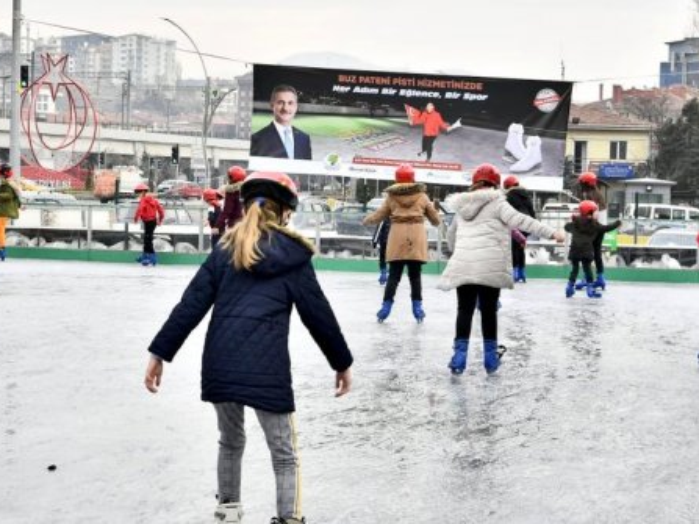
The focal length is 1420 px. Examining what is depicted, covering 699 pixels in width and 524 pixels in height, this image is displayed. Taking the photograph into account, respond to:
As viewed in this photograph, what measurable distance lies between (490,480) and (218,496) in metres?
1.69

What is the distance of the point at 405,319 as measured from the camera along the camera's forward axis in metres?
15.3

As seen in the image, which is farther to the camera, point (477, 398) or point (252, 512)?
point (477, 398)

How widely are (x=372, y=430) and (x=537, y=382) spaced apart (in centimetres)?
258

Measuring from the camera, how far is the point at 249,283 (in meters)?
5.34

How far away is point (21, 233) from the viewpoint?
2655 cm

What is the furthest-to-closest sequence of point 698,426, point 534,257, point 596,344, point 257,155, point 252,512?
point 257,155 → point 534,257 → point 596,344 → point 698,426 → point 252,512

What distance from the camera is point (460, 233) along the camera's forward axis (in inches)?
424

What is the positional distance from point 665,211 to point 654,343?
32.9 meters

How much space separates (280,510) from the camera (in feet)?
17.7

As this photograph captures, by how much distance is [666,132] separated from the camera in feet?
229

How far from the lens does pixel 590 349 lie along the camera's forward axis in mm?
12725

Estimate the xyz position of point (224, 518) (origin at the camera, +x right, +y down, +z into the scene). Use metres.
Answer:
(-0.49, 0.99, 5.52)

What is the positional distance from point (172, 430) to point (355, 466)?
1.39 m

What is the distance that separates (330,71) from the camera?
99.5 ft

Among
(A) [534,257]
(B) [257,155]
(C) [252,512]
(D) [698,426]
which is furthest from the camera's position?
(B) [257,155]

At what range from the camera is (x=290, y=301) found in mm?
5379

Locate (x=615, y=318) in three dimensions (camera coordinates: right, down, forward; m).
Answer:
(3.03, 0.64, 16.20)

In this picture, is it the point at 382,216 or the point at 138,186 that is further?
the point at 138,186

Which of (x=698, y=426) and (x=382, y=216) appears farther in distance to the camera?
(x=382, y=216)

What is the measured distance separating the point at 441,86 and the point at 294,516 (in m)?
25.4

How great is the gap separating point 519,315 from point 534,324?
3.72 ft

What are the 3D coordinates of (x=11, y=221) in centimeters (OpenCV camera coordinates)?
(-628, -76, 2646)
